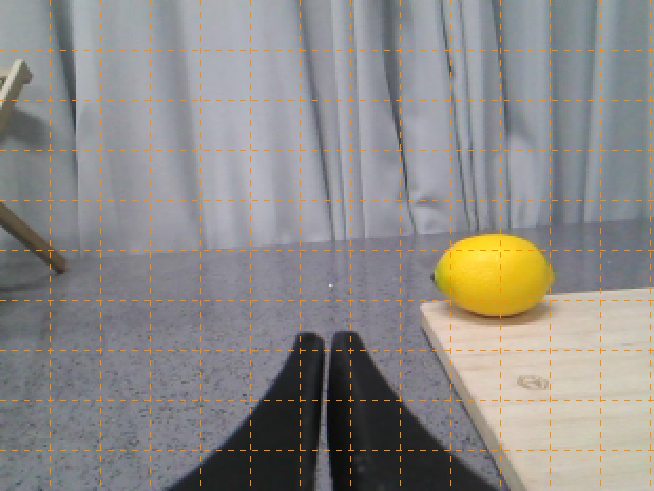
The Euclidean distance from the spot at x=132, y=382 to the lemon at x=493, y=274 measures 28.2 centimetres.
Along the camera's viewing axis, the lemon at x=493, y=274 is 37.8 centimetres out.
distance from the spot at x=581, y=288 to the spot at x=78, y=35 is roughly 68.5 centimetres
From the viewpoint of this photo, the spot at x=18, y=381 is 39.4 centimetres away.
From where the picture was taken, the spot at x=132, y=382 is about 38.0 centimetres away.
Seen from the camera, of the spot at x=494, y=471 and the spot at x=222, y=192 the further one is the spot at x=222, y=192.
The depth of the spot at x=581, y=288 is 50.8 centimetres.
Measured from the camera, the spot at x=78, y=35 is 67.5 centimetres away.
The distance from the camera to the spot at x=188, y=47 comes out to 70.7 centimetres.
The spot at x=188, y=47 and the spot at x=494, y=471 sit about 64.4 centimetres from each other.
